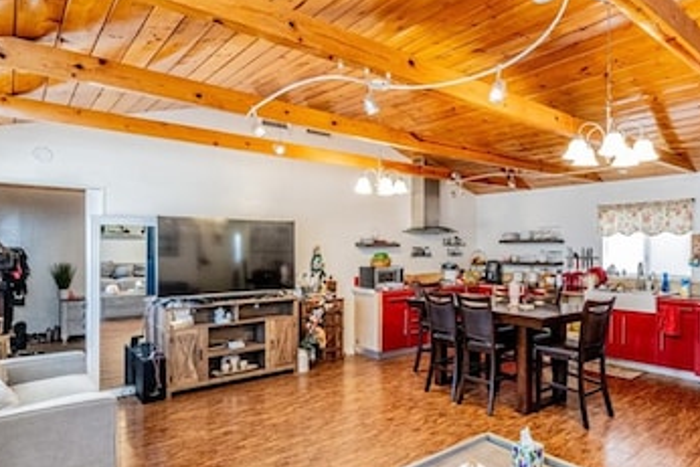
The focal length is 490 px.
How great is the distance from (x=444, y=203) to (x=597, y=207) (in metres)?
2.39

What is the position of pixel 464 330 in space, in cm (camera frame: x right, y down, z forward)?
(109, 90, 433)

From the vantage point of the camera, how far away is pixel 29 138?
16.8 ft

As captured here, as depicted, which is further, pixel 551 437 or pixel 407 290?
pixel 407 290

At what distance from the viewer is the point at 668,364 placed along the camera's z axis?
15.4ft

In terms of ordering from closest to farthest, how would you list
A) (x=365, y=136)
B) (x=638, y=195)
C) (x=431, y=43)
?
(x=431, y=43) → (x=365, y=136) → (x=638, y=195)

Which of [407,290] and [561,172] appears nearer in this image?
[561,172]

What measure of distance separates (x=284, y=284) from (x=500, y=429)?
10.5 feet

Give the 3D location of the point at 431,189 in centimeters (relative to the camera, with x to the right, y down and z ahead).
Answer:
(132, -67, 728)

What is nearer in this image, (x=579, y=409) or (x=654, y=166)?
(x=579, y=409)

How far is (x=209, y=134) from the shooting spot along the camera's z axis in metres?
5.10

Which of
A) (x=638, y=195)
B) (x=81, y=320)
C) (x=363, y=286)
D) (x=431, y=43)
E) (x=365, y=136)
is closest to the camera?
(x=431, y=43)

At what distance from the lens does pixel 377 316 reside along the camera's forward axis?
20.8 ft

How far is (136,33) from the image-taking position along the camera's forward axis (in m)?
3.11

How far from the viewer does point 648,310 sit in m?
4.90

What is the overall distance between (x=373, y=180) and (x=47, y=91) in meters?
3.01

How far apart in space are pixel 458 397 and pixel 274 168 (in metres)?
3.54

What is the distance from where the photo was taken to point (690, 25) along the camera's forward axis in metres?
2.10

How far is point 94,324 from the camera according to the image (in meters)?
5.38

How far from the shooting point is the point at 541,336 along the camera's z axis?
4.12 meters

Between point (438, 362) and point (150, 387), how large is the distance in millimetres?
2719

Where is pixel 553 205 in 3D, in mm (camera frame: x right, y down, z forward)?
(3017, -412, 6635)

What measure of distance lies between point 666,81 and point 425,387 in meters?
3.50
